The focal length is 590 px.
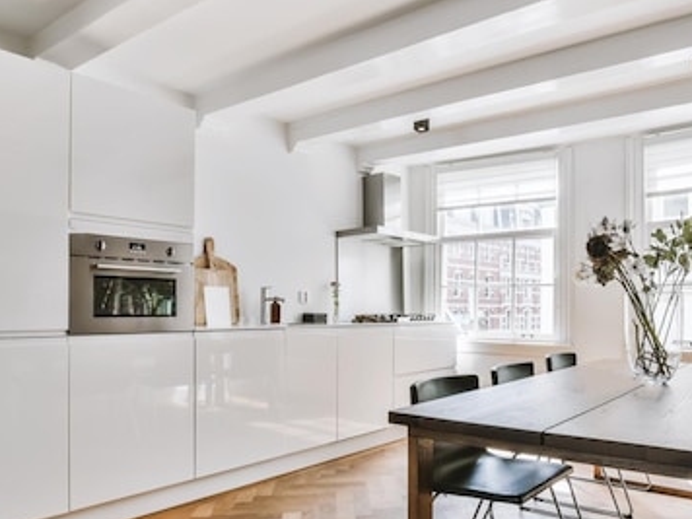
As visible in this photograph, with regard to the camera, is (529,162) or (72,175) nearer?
(72,175)

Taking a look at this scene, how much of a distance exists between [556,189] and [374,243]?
1.84 metres

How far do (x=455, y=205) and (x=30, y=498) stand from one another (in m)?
4.38

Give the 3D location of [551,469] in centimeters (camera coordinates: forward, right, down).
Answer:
(232, 87, 88)

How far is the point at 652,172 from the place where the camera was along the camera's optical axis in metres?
4.68

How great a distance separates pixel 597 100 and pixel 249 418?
3.42 m

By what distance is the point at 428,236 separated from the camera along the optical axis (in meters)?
5.79

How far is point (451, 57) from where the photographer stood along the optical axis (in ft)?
12.1

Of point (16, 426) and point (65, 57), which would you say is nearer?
point (16, 426)

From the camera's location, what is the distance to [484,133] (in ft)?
16.4

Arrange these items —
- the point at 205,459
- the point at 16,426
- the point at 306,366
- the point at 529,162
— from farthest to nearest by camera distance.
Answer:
the point at 529,162, the point at 306,366, the point at 205,459, the point at 16,426

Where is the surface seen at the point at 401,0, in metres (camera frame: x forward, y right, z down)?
(3.26, 0.31, -1.37)

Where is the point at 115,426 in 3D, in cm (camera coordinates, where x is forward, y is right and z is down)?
(325, -122, 90)

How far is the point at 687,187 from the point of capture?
14.8 ft

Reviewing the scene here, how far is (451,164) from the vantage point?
594 cm

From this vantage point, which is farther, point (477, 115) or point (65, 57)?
point (477, 115)

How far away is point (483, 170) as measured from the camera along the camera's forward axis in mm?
5765

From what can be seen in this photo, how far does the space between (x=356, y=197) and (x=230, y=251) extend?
165 centimetres

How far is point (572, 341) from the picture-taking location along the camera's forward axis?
4.93 meters

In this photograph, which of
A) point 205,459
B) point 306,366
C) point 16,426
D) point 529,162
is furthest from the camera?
point 529,162

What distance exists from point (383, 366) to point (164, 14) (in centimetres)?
297

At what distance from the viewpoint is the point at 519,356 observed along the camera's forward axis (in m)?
5.26

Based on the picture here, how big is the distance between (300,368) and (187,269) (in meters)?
1.09
